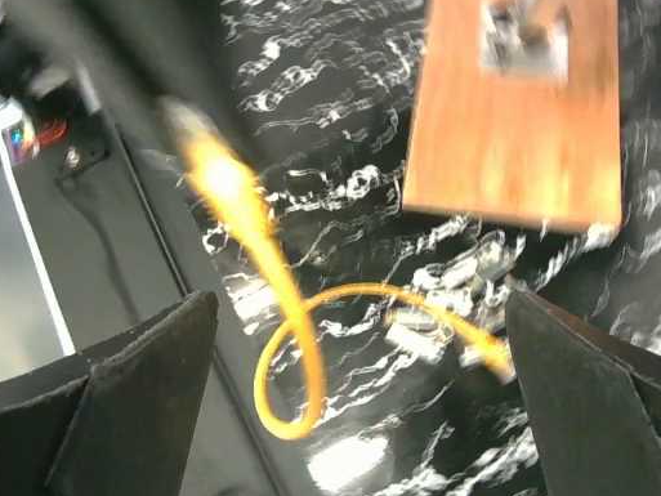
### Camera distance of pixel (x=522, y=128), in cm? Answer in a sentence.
The distance between the lens and pixel (x=522, y=128) is 52.7 cm.

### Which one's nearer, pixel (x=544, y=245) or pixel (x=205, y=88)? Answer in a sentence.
Between pixel (x=544, y=245) and pixel (x=205, y=88), the one closer to the camera is pixel (x=205, y=88).

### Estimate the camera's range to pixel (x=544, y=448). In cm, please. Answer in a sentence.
The camera depth at pixel (x=544, y=448) is 11.8 cm.

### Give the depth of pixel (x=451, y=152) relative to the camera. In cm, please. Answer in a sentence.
The distance between the lens and pixel (x=451, y=152) is 53.1 cm.

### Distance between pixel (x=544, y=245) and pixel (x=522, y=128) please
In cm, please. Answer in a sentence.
Measured point to point, pixel (x=544, y=245) and pixel (x=522, y=128) are 13.1 cm apart.

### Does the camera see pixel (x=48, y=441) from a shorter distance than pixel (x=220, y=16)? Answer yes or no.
yes

